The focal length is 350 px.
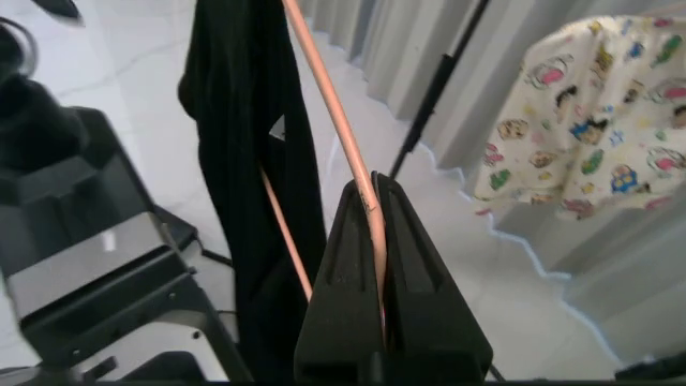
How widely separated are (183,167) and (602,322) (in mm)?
1520

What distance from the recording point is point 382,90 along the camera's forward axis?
1653 millimetres

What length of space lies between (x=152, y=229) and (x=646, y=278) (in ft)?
3.97

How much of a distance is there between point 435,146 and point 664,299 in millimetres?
897

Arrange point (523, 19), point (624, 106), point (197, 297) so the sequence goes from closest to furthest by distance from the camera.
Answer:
point (197, 297)
point (624, 106)
point (523, 19)

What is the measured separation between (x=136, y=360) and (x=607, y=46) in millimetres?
716

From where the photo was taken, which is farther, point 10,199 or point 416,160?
point 416,160

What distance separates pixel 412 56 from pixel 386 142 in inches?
15.71

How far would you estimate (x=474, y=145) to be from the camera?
4.640 feet

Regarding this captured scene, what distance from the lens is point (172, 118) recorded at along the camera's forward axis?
1416 mm

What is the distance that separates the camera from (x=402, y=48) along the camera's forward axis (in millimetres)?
1467

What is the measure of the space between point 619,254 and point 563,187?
1.662 feet

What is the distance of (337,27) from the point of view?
79.08 inches

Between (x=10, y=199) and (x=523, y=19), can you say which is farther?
(x=523, y=19)

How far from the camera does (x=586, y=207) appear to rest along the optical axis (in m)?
0.66

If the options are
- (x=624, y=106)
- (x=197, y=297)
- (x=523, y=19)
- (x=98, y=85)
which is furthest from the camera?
(x=98, y=85)

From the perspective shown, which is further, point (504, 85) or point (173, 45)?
point (173, 45)

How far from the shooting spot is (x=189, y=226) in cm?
113.5

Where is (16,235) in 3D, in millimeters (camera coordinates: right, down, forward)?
(-342, 45, 355)

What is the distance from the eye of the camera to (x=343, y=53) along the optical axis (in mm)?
2056

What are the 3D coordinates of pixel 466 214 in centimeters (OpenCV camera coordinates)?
(53.8, 9.4, 145.9)

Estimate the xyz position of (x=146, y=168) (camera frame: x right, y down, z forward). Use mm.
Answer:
(-714, -89, 1252)

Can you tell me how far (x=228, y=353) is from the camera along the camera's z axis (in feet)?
1.09
